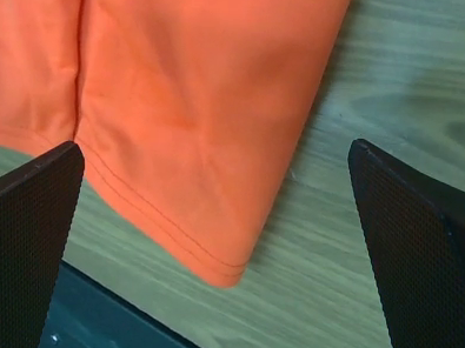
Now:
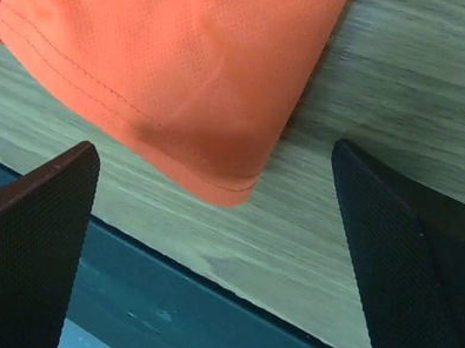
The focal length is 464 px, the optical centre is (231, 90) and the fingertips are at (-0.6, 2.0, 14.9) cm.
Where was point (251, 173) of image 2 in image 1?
[241, 260]
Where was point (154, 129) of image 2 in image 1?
[174, 229]
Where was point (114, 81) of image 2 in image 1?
[149, 195]
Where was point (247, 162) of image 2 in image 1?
[237, 252]
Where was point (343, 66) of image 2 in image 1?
[305, 194]
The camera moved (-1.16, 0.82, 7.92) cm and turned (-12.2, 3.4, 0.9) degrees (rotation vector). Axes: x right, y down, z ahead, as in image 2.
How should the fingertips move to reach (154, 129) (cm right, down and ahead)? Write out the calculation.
In image 1: (174, 229)
Lens distortion: small
Corrected for the turn = (174, 229) rotated by (12.2, -3.4, -0.9) degrees = (150, 128)
Parallax in x = 150 - 154 = -4 px, too small to triangulate
Depth by eye ≈ 15.6 cm
Right of the camera = (x - centre x) · depth / focal length = (154 - 231) · 15.6 / 464 = -2.6 cm
Down from the camera = (y - centre y) · depth / focal length = (129 - 90) · 15.6 / 464 = 1.3 cm
Offset = (right, down, depth) - fingertips = (-2.6, 1.3, 15.6) - (-0.6, 2.0, 14.9) = (-2.0, -0.7, 0.7) cm
Would the fingertips close on that exact spot? maybe
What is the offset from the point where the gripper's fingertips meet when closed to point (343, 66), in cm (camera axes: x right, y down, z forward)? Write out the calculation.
In image 1: (305, 194)
Lens distortion: small
Corrected for the turn = (305, 194) rotated by (12.2, -3.4, -0.9) degrees = (276, 92)
Parallax in x = 276 - 343 = -67 px
Pixels from centre = 276 - 231 = 45 px
Depth = (focal length · move right - pixels from centre · move ahead) / parallax = (464 · (-1.16) - 45 · 7.92) / (-67) = (-538.24 - 356.4) / (-67) = -894.64 / (-67) = 13.4 cm
Right of the camera = (x - centre x) · depth / focal length = (343 - 231) · 13.4 / 464 = 3.2 cm
Down from the camera = (y - centre y) · depth / focal length = (66 - 90) · 13.4 / 464 = -0.7 cm
Offset = (right, down, depth) - fingertips = (3.2, -0.7, 13.4) - (-0.6, 2.0, 14.9) = (3.8, -2.7, -1.5) cm
Would the fingertips close on that exact spot? no
